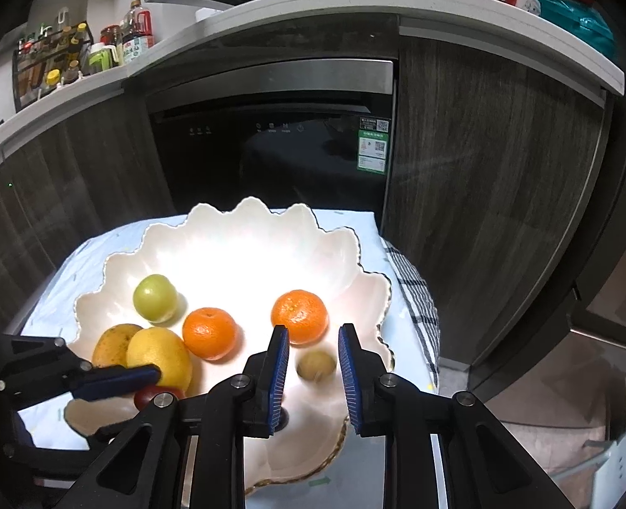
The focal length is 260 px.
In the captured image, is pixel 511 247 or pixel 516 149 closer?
pixel 516 149

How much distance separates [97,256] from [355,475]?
0.46m

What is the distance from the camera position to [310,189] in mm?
451

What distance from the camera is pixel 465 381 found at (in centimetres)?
58.0

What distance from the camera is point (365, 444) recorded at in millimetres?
144

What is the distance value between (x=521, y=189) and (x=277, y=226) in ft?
1.12

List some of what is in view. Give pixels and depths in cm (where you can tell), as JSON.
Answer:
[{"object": "checked cloth", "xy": [417, 302], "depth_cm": 24.5}, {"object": "brown-green round fruit", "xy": [317, 365]}]

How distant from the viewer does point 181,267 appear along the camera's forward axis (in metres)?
0.26

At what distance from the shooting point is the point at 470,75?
0.722 ft

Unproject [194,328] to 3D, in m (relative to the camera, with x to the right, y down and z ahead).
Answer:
(-0.092, 0.057, 0.181)

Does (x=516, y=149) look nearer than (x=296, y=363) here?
No

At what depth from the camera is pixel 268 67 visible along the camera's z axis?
0.33 metres

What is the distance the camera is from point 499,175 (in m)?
0.28

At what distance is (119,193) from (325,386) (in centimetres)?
68.7

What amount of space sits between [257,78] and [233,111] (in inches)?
3.44

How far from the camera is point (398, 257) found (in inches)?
11.75

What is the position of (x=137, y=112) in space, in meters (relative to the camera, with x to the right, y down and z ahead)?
(-0.464, -0.383, 0.490)

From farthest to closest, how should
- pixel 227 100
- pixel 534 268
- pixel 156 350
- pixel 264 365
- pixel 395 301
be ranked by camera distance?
pixel 227 100
pixel 534 268
pixel 395 301
pixel 156 350
pixel 264 365
